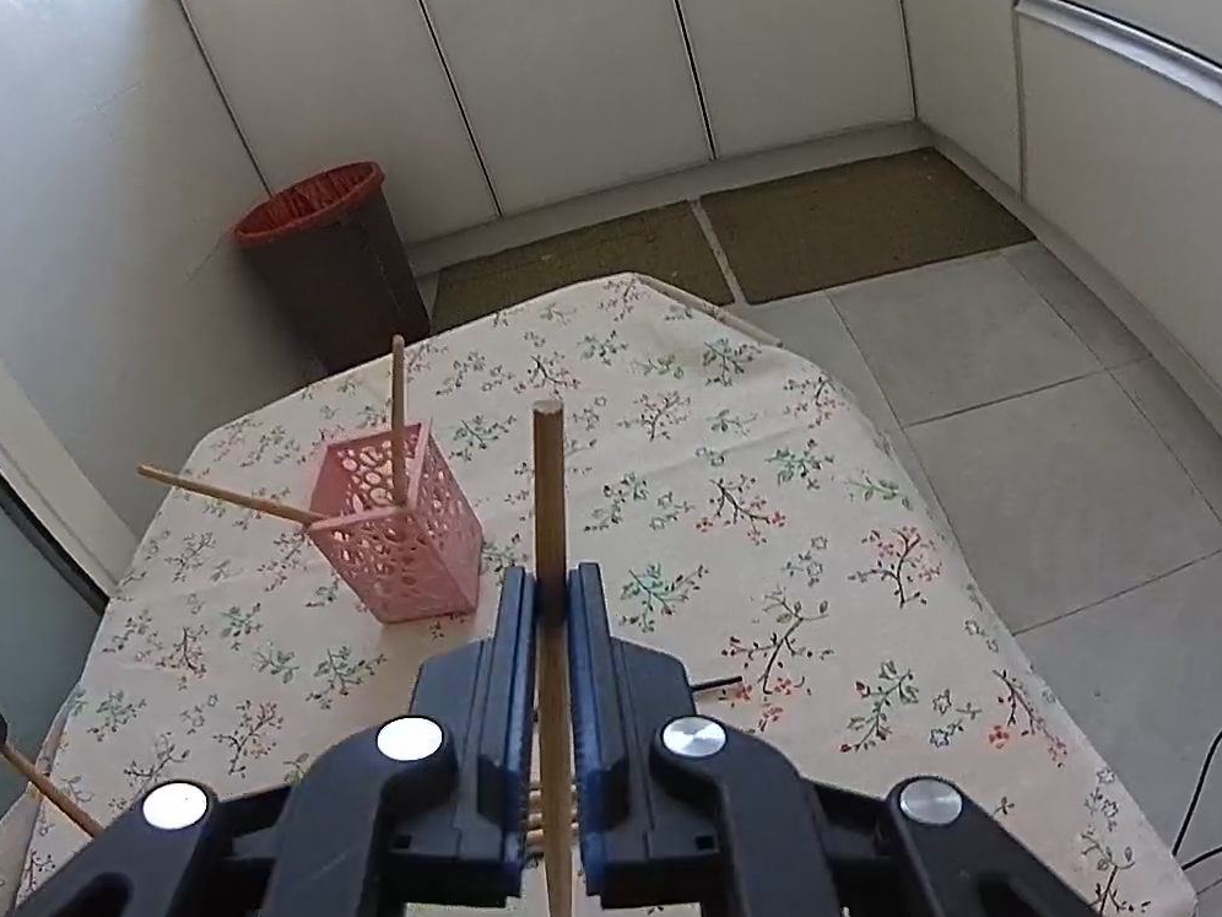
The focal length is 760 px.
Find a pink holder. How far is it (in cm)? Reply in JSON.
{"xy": [405, 561], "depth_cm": 42.4}
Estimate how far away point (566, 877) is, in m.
0.146
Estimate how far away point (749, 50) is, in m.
1.160
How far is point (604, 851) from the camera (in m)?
0.068
